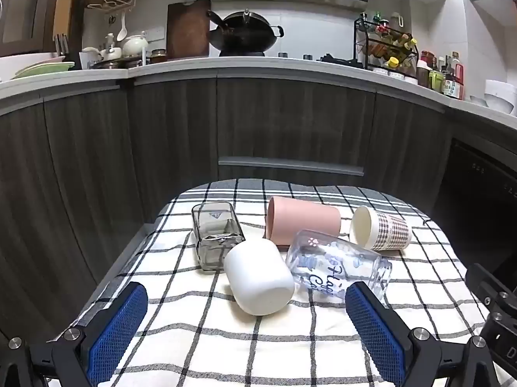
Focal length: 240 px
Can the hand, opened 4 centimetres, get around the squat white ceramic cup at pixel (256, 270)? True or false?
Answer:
false
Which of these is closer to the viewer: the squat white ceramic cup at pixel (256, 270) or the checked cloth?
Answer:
the checked cloth
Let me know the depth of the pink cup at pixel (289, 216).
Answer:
33.4 centimetres
